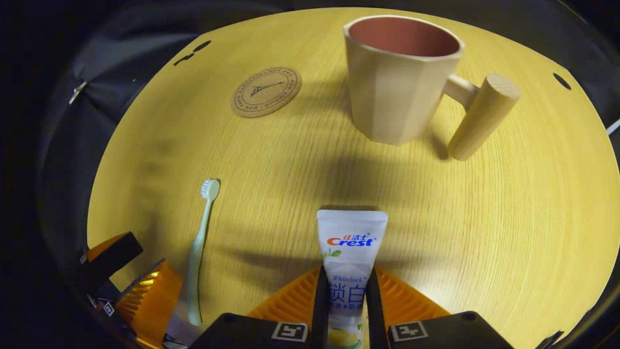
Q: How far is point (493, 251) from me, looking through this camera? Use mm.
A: 107
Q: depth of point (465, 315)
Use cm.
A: 4.9
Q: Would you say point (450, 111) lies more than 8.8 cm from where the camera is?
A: Yes.
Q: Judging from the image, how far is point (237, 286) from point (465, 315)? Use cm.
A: 17.0
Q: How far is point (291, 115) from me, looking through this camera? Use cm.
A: 20.7
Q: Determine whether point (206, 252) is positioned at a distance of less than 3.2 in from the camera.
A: No.
